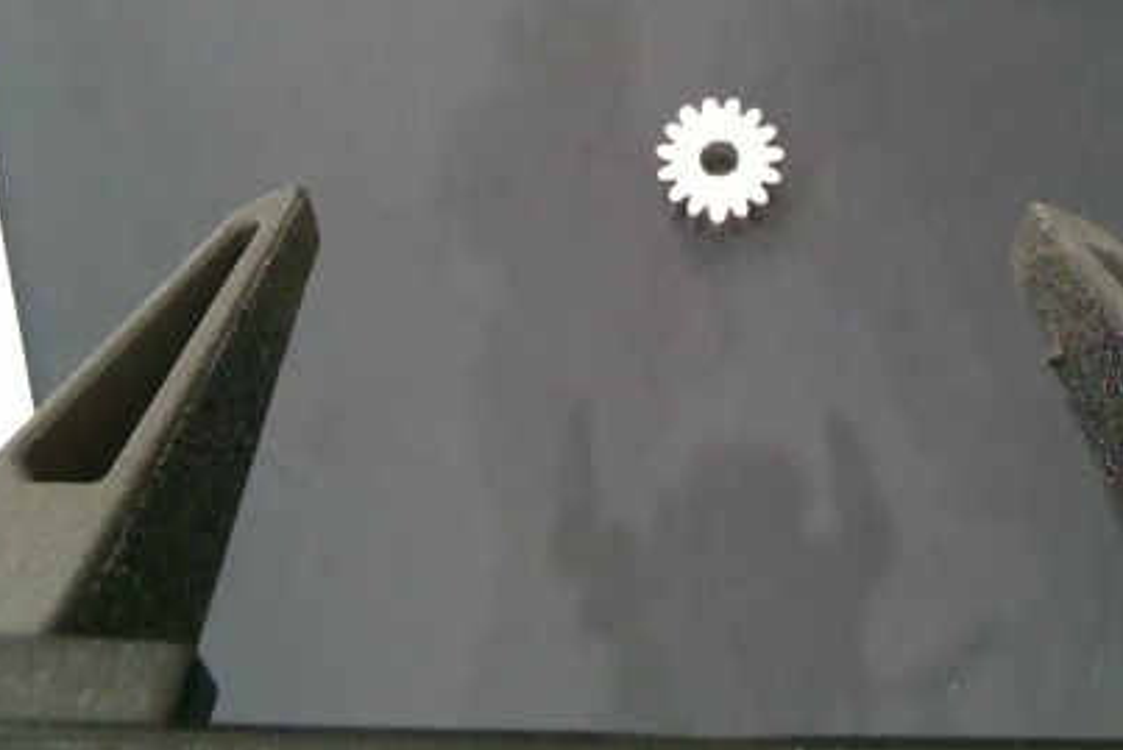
will need to grip the smaller gear @ (717, 171), how wide is it Maybe 1.9 inches.
